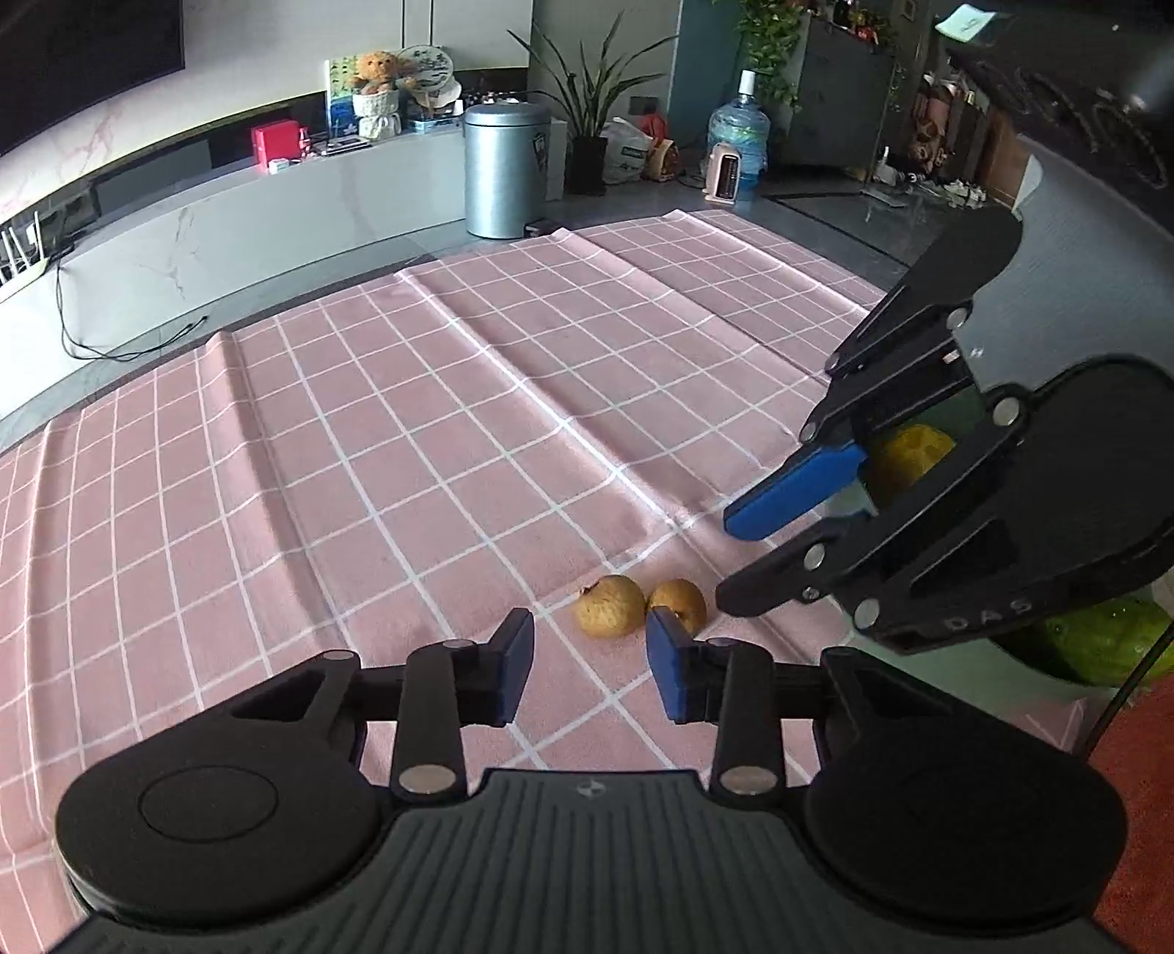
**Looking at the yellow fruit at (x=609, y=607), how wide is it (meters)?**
~0.028 m.

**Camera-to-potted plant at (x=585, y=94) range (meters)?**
~1.593 m.

